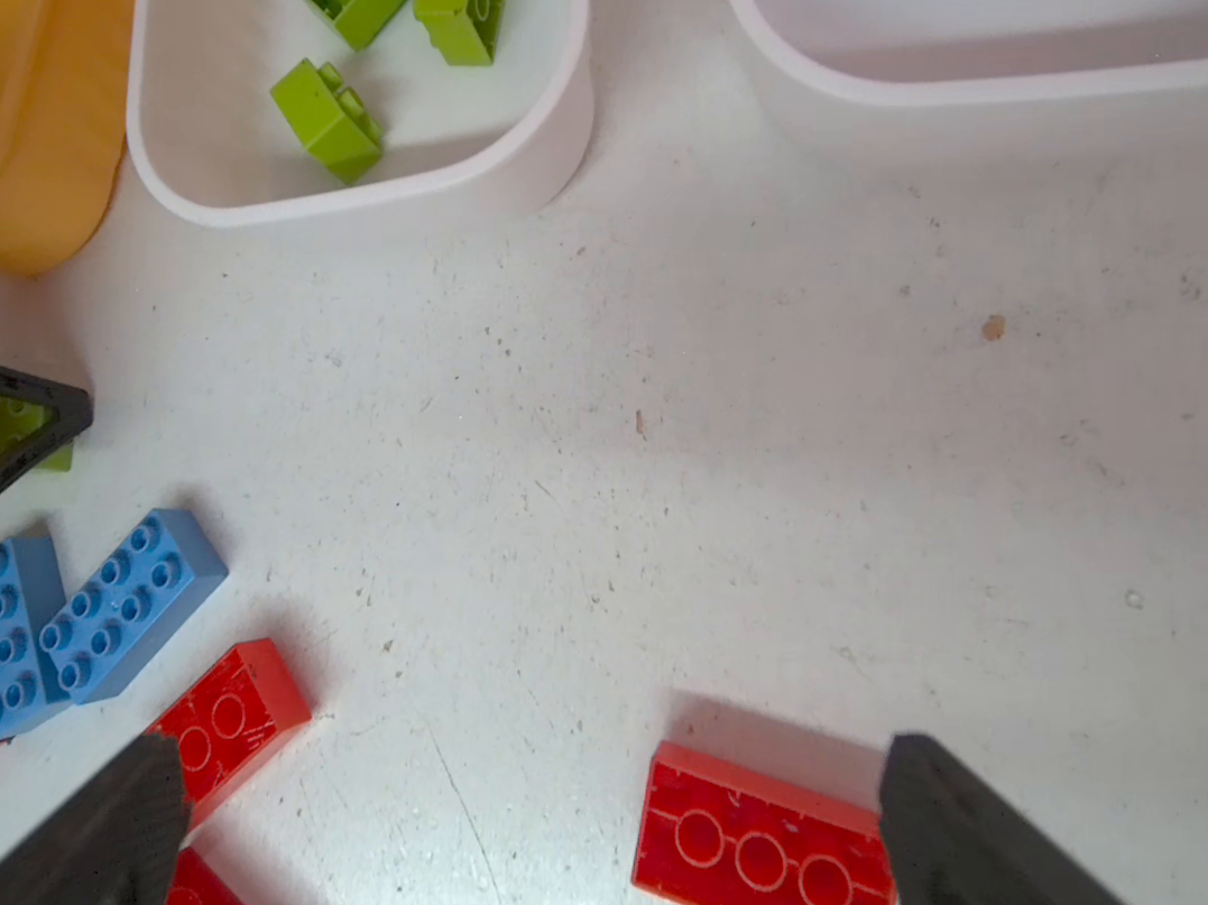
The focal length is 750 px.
For it to be horizontally centred in the picture, the light blue brick at column 157, row 576 would have to travel to the right.
Carrying the light blue brick at column 157, row 576 to the red lego at column 756, row 851 means a horizontal move to the right in the frame.
In this shot, the vertical image direction of the red lego at column 756, row 851 with respect to the light blue brick at column 157, row 576 is down.
